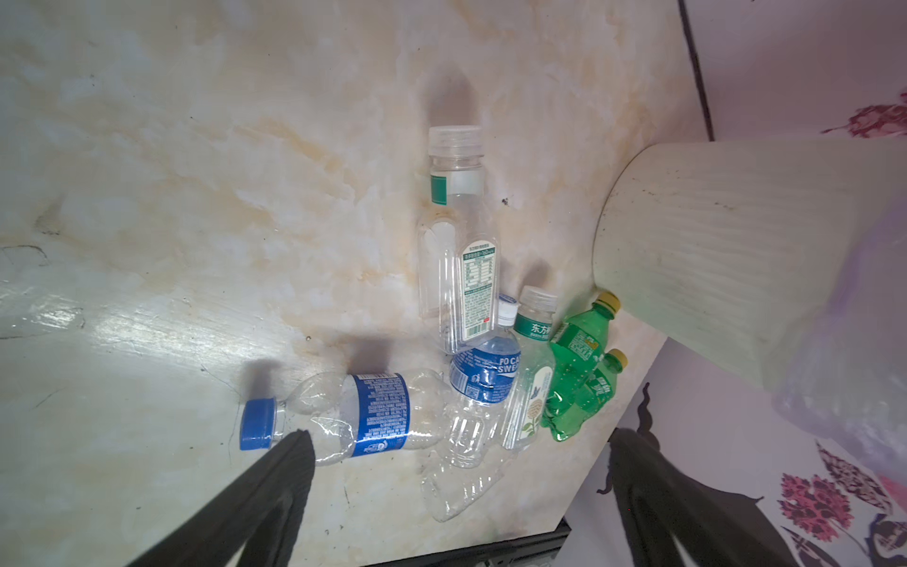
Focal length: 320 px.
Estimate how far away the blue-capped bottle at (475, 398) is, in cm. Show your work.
Real size ≈ 16.5 cm
Edge pixels: (457, 466), (504, 295)
Apparent size = √((504 - 457)² + (466 - 295)²) = 177 px
Distance = focal length × real size / apparent size = 320 × 16.5 / 177 = 29.8 cm
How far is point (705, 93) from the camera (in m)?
0.477
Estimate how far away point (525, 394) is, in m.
0.332
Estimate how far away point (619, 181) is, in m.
0.393
